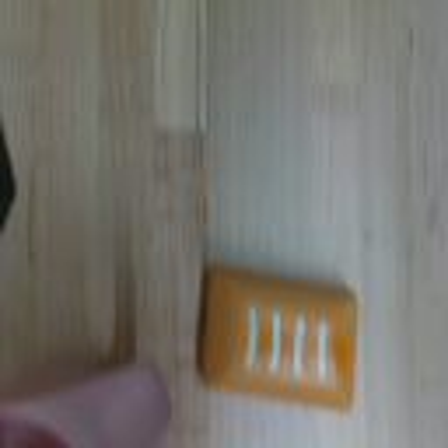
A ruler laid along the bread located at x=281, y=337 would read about 9.0 cm.
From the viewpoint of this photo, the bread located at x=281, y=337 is 25.1 cm away.
